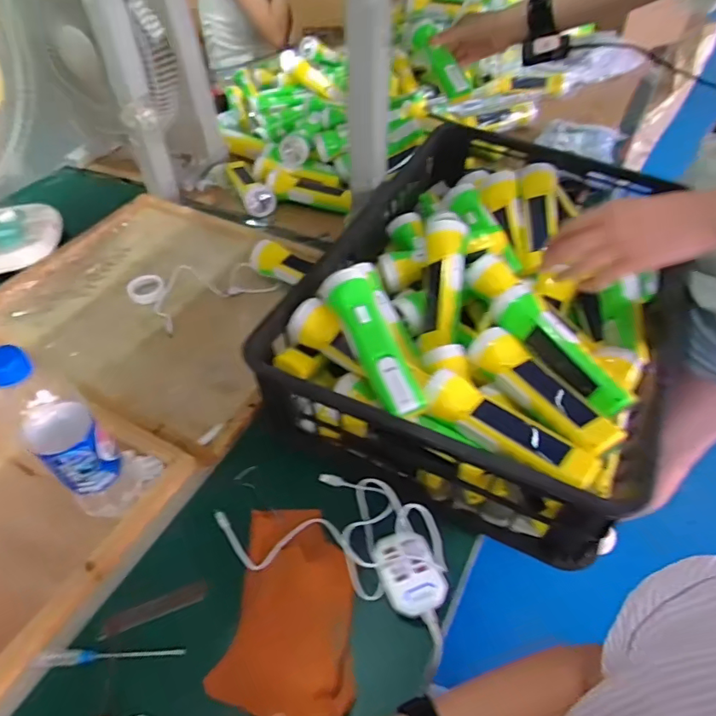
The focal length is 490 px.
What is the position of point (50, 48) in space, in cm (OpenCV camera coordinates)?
(-55.6, -56.1, 89.3)

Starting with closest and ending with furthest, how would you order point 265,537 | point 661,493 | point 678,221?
1. point 265,537
2. point 678,221
3. point 661,493

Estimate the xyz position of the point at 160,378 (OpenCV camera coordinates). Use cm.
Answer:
(-27.3, 2.9, 68.3)

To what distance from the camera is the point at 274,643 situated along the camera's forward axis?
0.442m

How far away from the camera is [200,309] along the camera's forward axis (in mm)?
781

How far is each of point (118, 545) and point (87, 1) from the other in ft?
2.538

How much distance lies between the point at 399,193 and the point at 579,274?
1.022 feet

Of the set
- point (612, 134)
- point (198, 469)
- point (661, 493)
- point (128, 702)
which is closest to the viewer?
point (128, 702)

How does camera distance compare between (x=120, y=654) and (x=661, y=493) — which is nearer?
(x=120, y=654)

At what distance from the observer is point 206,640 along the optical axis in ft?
1.498

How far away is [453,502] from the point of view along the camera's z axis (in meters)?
0.532

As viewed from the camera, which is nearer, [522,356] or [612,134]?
[522,356]

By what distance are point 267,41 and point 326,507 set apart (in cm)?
170.2

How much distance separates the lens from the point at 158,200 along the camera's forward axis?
3.072 feet

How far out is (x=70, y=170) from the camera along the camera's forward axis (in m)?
1.117

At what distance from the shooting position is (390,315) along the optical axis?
624 millimetres

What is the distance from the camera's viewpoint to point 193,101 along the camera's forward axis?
0.941 meters

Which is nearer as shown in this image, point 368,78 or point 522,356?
point 522,356

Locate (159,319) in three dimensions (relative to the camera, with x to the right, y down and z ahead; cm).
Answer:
(-29.8, -5.8, 74.3)

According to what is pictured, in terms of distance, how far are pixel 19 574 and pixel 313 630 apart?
0.316 m

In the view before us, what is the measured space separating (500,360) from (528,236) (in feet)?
0.967

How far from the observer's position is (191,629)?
0.464 metres

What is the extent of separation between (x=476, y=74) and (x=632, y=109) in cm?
43.2
